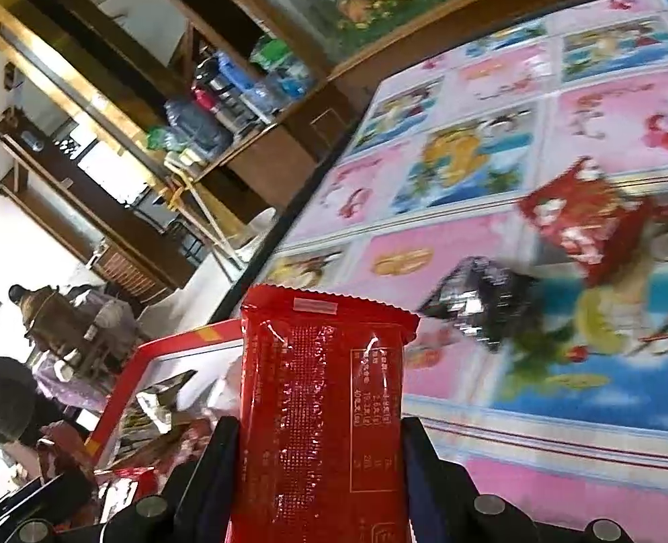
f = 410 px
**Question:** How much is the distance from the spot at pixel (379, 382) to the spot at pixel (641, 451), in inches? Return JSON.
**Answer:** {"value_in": 4.0}

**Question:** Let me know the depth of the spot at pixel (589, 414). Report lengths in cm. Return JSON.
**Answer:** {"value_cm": 13.0}

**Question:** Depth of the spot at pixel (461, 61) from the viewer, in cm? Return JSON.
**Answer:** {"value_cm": 47.9}

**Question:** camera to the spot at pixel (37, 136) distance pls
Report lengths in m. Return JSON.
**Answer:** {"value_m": 2.967}

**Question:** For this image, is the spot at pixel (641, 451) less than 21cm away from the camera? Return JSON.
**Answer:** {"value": true}

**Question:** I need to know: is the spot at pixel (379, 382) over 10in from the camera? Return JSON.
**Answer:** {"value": false}

